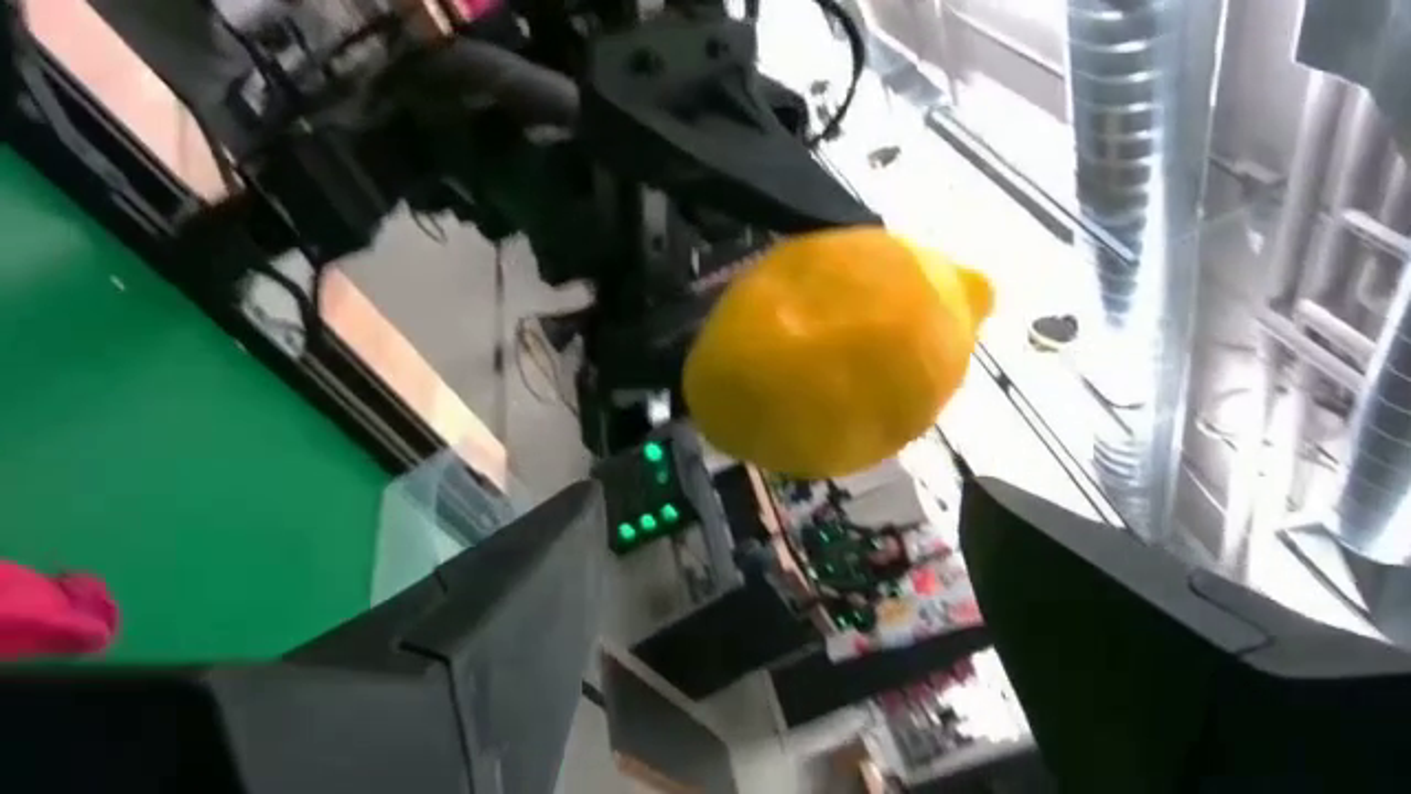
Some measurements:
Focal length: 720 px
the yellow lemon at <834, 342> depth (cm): 14
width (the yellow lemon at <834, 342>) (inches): 2
